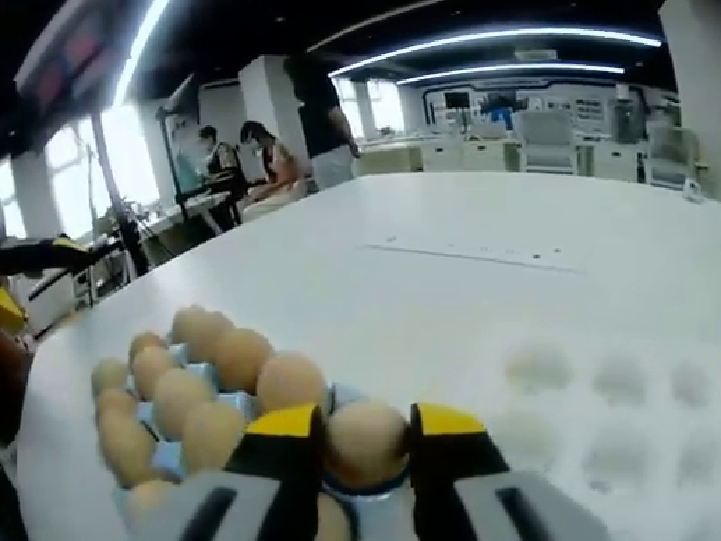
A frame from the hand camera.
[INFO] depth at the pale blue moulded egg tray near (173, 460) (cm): 9.9
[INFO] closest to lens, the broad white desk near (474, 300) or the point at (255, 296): broad white desk near (474, 300)
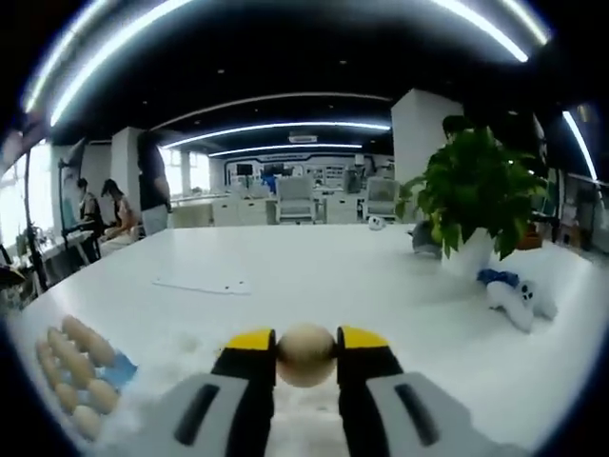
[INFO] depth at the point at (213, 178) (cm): 586.9
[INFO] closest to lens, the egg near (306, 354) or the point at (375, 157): egg near (306, 354)
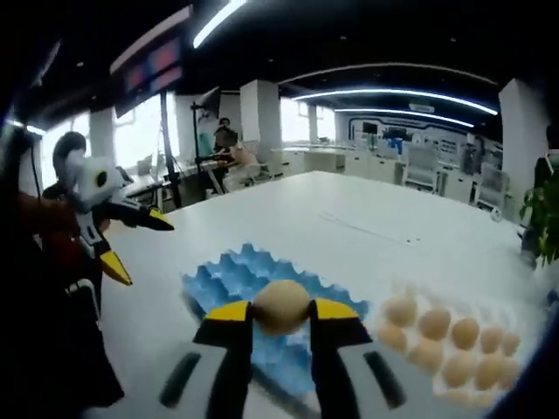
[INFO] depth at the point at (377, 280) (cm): 26.0
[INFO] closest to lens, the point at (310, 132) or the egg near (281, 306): egg near (281, 306)
